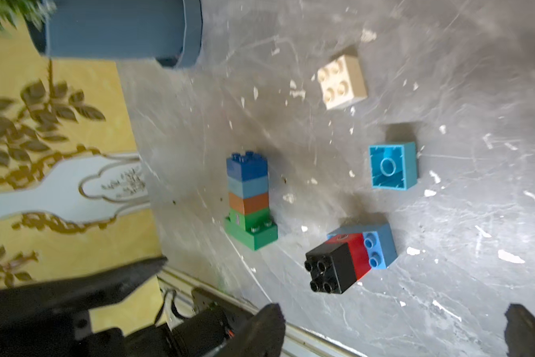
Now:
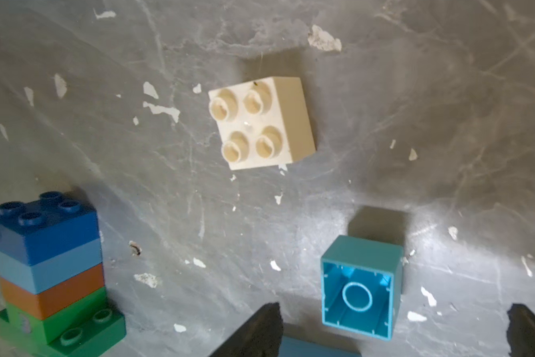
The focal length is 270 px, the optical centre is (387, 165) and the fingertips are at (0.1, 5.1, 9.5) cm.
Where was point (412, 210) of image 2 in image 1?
[419, 120]
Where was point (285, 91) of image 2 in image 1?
[350, 63]
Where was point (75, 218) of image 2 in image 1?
[259, 161]
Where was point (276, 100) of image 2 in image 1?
[345, 66]
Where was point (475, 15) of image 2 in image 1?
[436, 1]
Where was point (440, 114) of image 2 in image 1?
[426, 59]
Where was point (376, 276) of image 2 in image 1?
[396, 149]
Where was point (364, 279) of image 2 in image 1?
[391, 155]
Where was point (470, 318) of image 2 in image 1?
[461, 187]
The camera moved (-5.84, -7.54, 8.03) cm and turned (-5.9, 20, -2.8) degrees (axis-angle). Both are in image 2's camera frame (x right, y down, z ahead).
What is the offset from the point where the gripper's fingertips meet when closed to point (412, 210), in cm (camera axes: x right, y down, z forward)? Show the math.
Same point in image 1: (419, 120)
Lens distortion: small
With the camera's turn undone = (419, 120) rotated by (5.9, -20, 2.8) degrees = (326, 89)
Shift in y = 89 − 210 = -121 px
Pixels from centre = 89 − 165 = -76 px
Depth = (focal length × move down − pixels from centre × move ahead) ÷ shift = (270 × (-7.54) − (-76) × 8.03) ÷ (-121) = (-2035.8 − (-610.28)) ÷ (-121) = -1425.52 ÷ (-121) = 11.8 cm
Right of the camera ≈ 1.1 cm
Down from the camera ≈ 1.8 cm
Offset = (right, down, depth) − fingertips = (1.1, 1.8, 11.8) − (0.1, 5.1, 9.5) = (1.0, -3.3, 2.3) cm
If I closed now, would that point be between the fingertips? no
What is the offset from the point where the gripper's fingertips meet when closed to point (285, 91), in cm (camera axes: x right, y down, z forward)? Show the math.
Same point in image 1: (350, 63)
Lens distortion: small, but non-square pixels can throw off triangulation
Depth by eye ≈ 11.1 cm
Right of the camera ≈ -4.2 cm
Down from the camera ≈ -2.8 cm
Offset = (right, down, depth) − fingertips = (-4.2, -2.8, 11.1) − (0.1, 5.1, 9.5) = (-4.3, -7.9, 1.6) cm
If I closed now, would that point be between the fingertips? no
